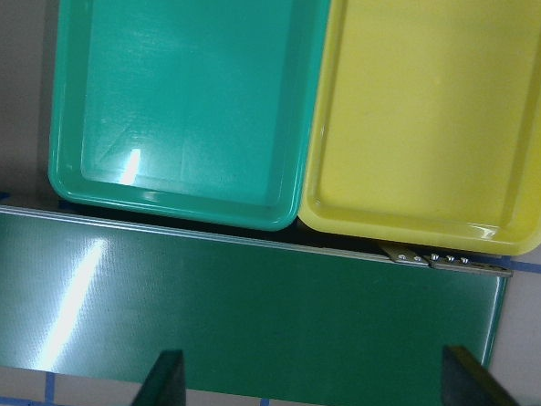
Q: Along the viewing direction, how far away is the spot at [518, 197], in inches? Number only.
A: 17.4
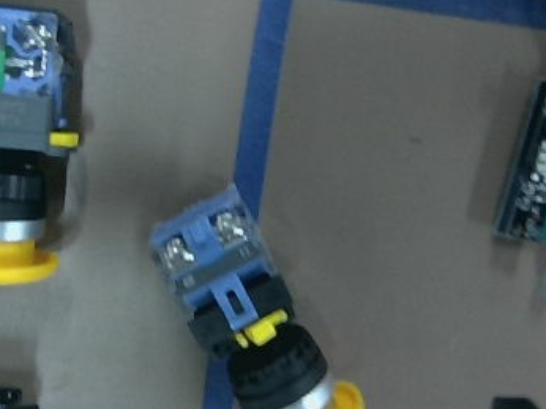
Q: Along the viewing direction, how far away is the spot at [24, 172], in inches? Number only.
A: 7.9
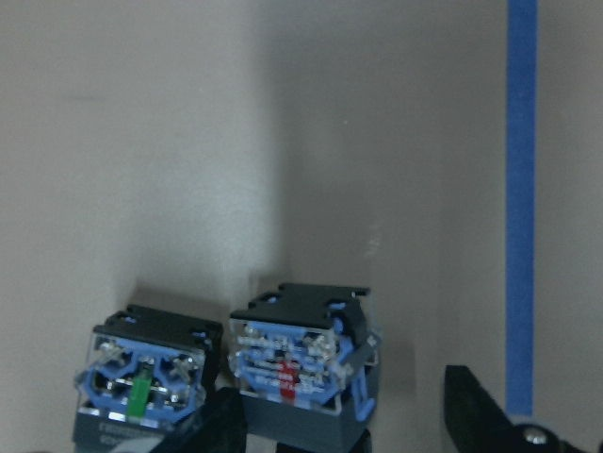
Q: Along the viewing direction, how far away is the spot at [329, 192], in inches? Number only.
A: 5.8
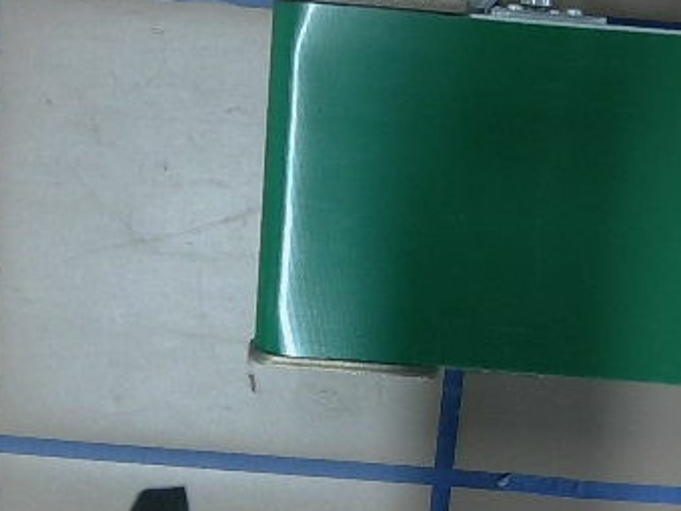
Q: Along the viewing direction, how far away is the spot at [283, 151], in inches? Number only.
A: 15.1
